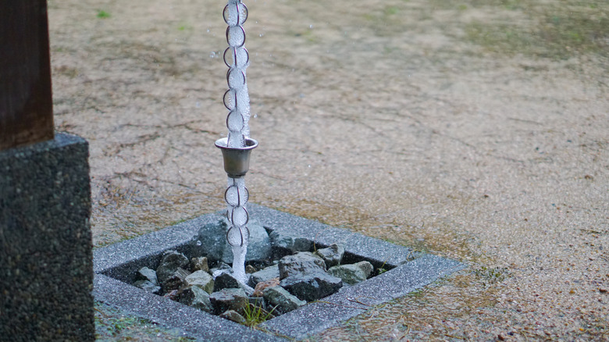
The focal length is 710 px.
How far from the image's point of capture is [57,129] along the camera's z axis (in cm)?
441

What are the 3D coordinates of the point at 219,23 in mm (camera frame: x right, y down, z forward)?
(-859, -1478, 7129)

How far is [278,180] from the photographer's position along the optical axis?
3.77 meters

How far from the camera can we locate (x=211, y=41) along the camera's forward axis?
654cm

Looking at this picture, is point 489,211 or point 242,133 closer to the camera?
point 242,133

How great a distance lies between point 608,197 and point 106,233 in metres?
2.43

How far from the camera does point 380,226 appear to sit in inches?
126

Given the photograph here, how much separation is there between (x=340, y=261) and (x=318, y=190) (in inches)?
36.3

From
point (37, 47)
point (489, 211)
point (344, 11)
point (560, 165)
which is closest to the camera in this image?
point (37, 47)

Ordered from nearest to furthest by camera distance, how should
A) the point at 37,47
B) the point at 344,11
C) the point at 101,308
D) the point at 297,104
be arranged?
the point at 37,47 → the point at 101,308 → the point at 297,104 → the point at 344,11

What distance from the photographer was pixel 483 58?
20.4 ft

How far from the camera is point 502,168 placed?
3.98 meters

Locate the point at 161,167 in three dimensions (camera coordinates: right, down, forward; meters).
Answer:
(-0.79, -0.02, 3.92)

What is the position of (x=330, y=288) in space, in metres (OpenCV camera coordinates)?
(0.09, 0.41, 2.46)

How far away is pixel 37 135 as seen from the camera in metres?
1.68

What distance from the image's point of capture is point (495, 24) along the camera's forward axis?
23.5 ft

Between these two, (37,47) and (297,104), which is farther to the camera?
(297,104)

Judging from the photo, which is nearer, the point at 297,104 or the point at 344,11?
the point at 297,104

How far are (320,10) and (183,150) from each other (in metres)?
4.02

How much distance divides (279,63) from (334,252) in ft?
11.4

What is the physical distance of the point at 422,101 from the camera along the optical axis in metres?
5.12

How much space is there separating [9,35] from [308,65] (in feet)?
14.6

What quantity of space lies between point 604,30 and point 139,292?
589 centimetres
